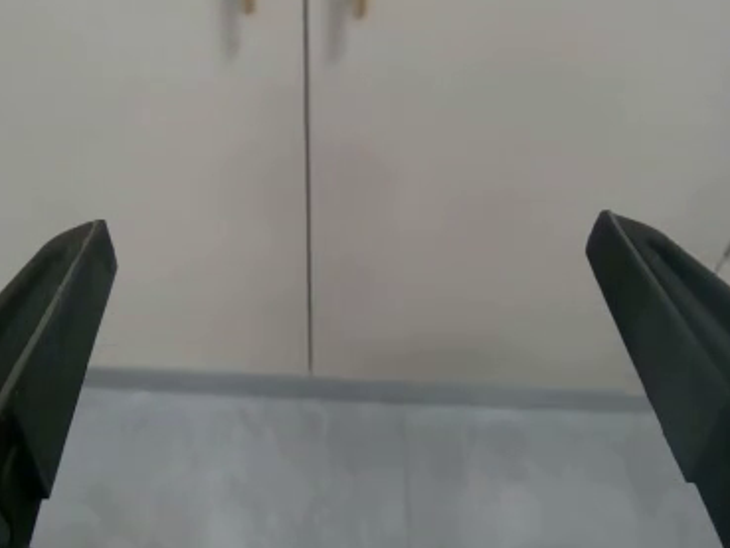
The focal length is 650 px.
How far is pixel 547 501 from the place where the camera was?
76.3cm

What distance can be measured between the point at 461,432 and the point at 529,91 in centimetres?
46.3

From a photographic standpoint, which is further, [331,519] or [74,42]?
[331,519]

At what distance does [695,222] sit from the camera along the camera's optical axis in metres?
0.582

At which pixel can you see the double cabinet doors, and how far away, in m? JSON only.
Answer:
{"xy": [309, 141], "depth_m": 0.529}

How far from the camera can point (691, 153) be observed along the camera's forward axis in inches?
21.05

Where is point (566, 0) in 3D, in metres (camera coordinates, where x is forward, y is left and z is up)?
(0.452, -0.137, 0.188)

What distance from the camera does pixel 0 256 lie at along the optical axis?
0.611 metres

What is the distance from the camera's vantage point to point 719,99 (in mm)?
503

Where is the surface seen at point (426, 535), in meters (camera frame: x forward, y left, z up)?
(0.729, -0.066, -0.291)

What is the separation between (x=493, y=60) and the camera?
1.580 feet

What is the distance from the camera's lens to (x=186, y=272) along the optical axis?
62.7 cm

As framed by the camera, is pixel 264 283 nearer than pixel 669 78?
No

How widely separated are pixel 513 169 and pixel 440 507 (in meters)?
0.412

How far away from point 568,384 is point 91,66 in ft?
1.902

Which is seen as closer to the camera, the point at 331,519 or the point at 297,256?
the point at 297,256

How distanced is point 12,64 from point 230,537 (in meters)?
0.530

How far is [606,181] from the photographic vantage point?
55.4 cm
